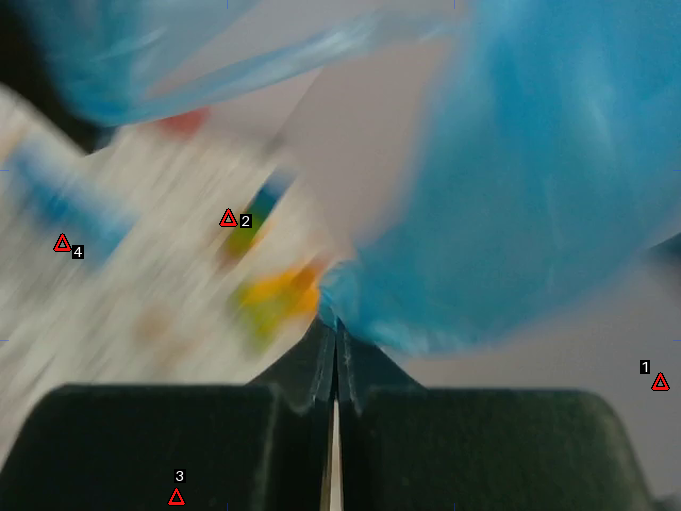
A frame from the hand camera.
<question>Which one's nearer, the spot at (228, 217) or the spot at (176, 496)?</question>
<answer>spot at (176, 496)</answer>
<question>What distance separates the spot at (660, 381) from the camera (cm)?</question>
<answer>48.6</answer>
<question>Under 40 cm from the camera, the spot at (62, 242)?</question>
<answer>nope</answer>
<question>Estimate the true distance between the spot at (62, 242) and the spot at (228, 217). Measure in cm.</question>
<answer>25.0</answer>
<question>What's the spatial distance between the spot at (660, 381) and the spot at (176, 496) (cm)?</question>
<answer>61.1</answer>
